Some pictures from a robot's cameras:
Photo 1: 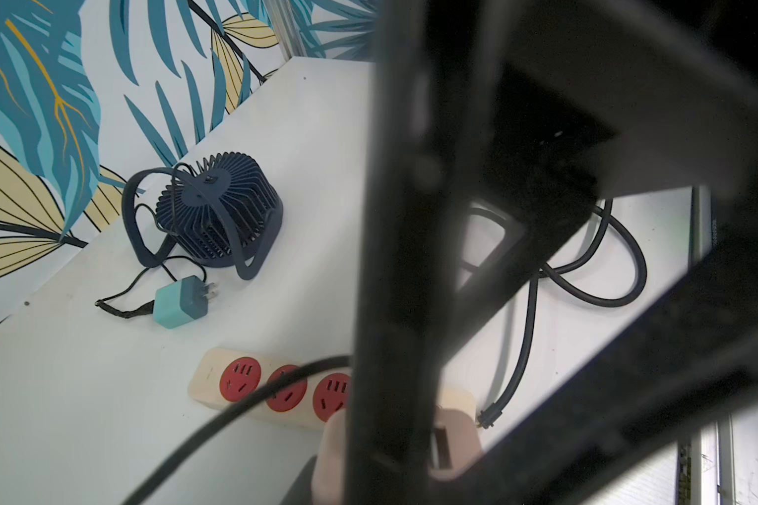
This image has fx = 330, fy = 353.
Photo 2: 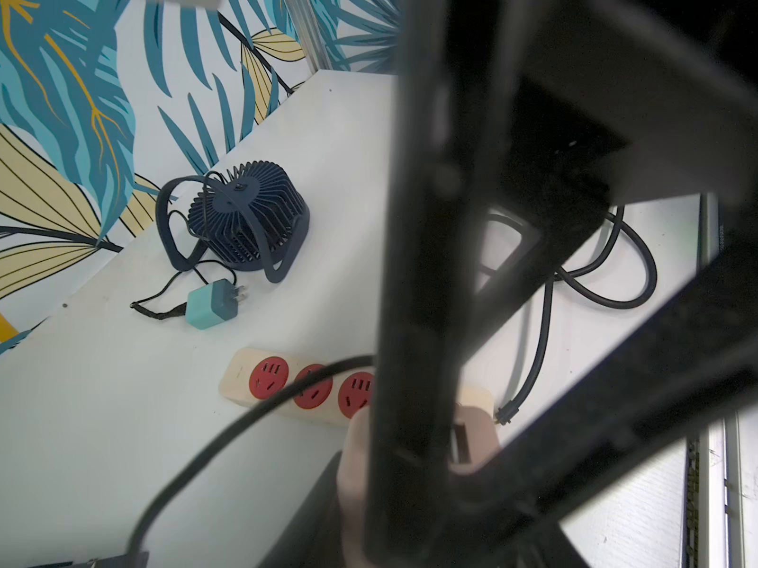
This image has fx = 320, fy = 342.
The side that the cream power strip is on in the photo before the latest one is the left.
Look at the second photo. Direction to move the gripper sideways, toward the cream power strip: left.
